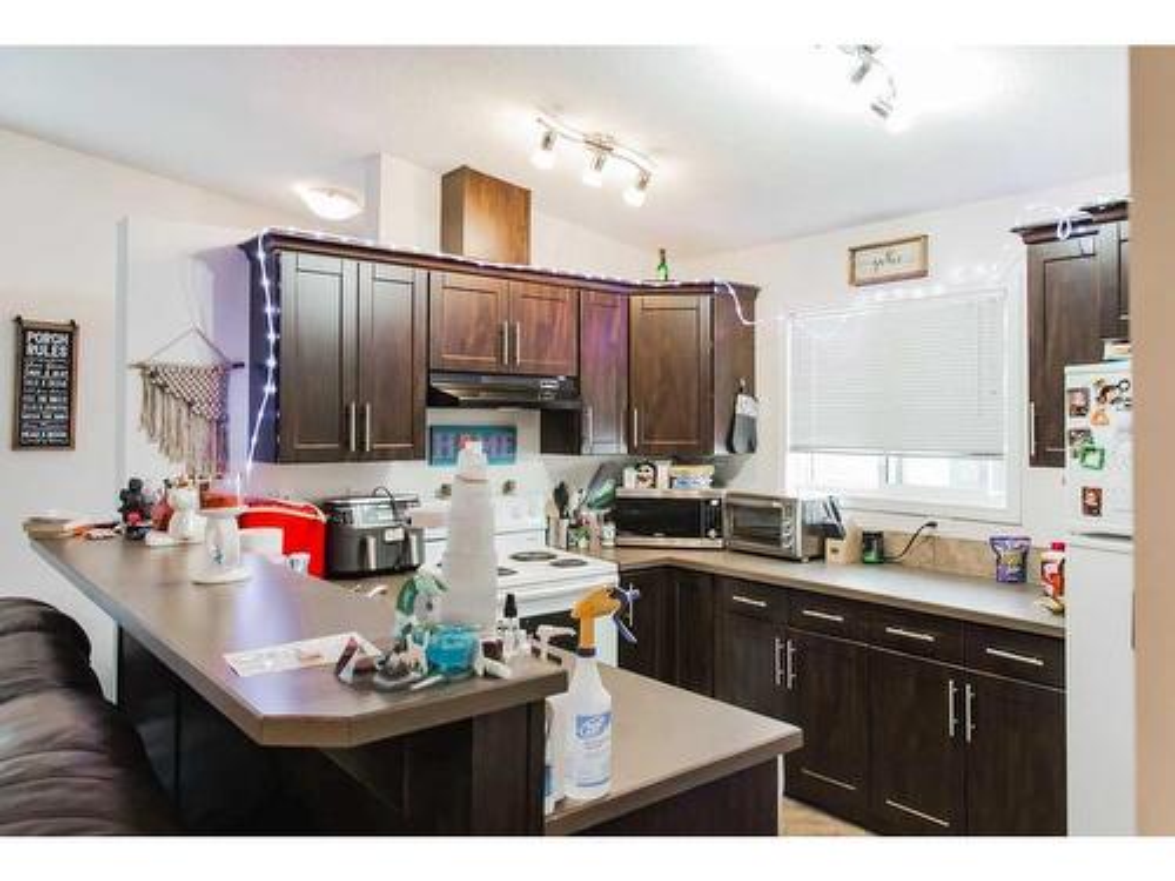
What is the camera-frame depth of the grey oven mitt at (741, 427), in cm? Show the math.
Edges: (750, 394), (740, 455)
Real size parallel to the image plane: about 32.7 cm
Size in the image = sqrt((750 - 740)^2 + (455 - 394)^2) = 62 px
Focal length: about 810 px
Distance = focal length * real size / size in the image = 810 * 32.7 / 62 = 427.2 cm
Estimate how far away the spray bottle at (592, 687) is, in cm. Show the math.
Edges: (607, 587), (577, 802)
Real size parallel to the image plane: about 33.1 cm
Size in the image = sqrt((607 - 577)^2 + (802 - 587)^2) = 217 px
Distance = focal length * real size / size in the image = 810 * 33.1 / 217 = 123.6 cm
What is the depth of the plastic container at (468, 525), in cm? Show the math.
Edges: (471, 440), (471, 627)
Real size parallel to the image plane: about 26.5 cm
Size in the image = 627 - 440 = 187 px
Distance = focal length * real size / size in the image = 810 * 26.5 / 187 = 114.8 cm
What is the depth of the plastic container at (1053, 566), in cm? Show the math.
Edges: (1054, 540), (1051, 599)
Real size parallel to the image plane: about 20.2 cm
Size in the image = sqrt((1054 - 1051)^2 + (599 - 540)^2) = 59 px
Distance = focal length * real size / size in the image = 810 * 20.2 / 59 = 277.3 cm
